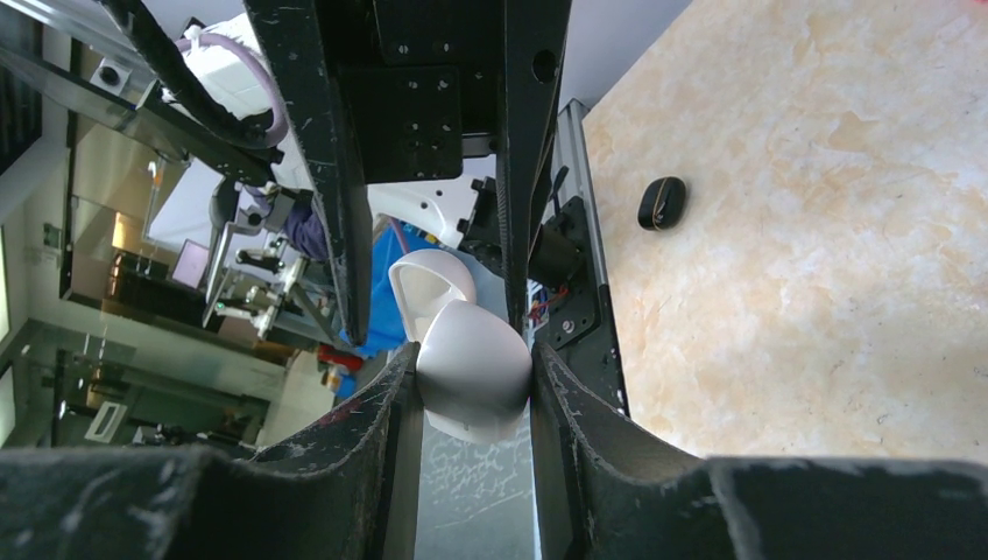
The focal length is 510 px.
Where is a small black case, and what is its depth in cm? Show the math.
Location: (663, 201)
Endpoints: (654, 229), (671, 177)
Span in the image = sqrt((671 - 654)^2 + (229 - 177)^2) = 55 px
Real span ≈ 5.1 cm
Depth = focal length * real span / span in the image = 510 * 5.1 / 55 = 47.3 cm
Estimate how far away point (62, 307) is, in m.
4.411
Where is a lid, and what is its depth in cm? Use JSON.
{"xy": [430, 277], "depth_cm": 14.4}
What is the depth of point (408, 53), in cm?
16.3
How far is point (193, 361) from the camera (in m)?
4.745
